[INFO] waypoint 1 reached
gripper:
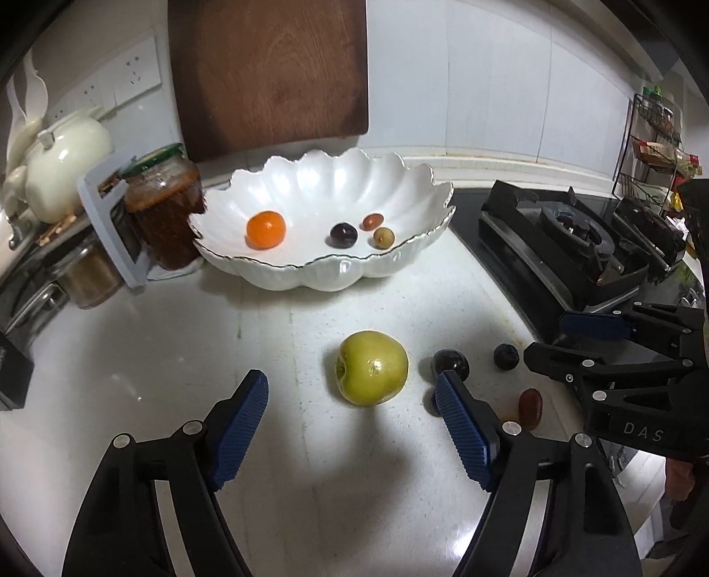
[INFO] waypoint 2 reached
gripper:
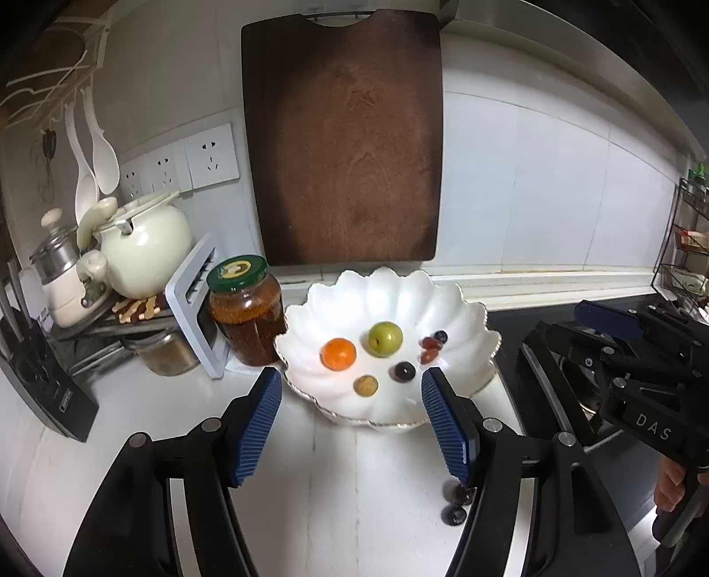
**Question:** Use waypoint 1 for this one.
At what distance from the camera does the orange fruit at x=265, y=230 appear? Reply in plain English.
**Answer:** It's 27.9 cm away.

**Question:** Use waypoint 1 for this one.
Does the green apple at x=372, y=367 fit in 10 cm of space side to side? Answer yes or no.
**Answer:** yes

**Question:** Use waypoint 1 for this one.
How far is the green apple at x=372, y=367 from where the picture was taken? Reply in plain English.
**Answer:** It's roughly 15.3 cm from the lens.

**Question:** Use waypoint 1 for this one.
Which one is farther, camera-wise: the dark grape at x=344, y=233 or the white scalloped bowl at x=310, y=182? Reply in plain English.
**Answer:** Looks like the white scalloped bowl.

